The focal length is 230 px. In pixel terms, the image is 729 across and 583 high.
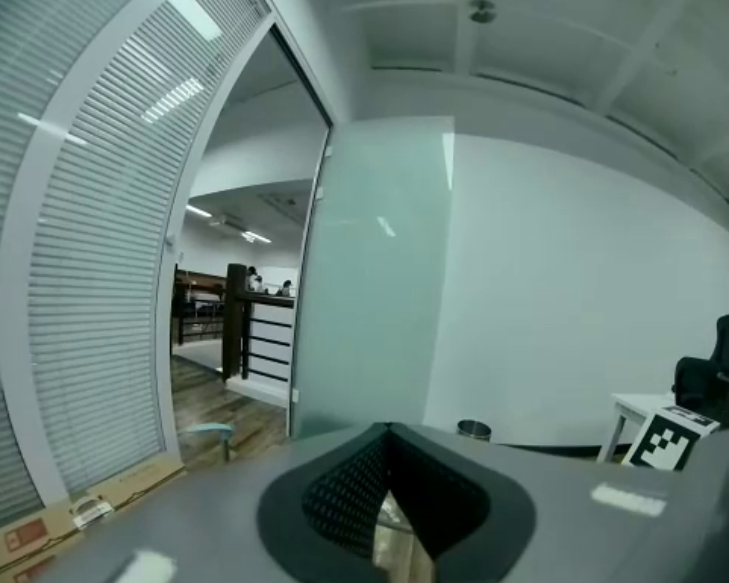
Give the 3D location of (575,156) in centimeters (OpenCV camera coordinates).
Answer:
(167.7, -116.1, 128.6)

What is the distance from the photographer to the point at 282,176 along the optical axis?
2.259 m

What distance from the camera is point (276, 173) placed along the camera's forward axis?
7.510 feet

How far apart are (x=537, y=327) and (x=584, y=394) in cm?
68.2

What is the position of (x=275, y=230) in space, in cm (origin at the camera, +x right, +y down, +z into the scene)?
(-156.2, -106.7, 386.1)

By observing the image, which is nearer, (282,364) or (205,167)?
(282,364)

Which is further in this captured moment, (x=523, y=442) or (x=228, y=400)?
(x=228, y=400)

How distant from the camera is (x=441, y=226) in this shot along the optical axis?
4.120ft

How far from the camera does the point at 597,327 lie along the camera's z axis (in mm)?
1159

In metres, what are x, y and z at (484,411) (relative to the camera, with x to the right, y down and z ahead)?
(0.841, 0.845, 1.350)

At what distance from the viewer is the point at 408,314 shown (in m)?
1.257

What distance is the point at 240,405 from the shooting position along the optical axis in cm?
179.5

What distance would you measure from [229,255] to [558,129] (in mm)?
5121

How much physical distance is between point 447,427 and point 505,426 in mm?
430

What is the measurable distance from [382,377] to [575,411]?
1.505 m

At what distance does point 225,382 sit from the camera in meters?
2.164

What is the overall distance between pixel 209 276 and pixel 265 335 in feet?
10.059

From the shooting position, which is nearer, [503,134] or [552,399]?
[552,399]

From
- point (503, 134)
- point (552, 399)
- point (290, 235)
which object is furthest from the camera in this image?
point (290, 235)

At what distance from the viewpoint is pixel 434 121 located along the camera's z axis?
1.348 meters

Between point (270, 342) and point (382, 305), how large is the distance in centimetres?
140.9

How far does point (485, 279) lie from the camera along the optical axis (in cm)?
143.3

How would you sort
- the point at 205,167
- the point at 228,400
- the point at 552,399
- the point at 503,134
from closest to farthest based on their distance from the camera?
the point at 552,399
the point at 503,134
the point at 228,400
the point at 205,167
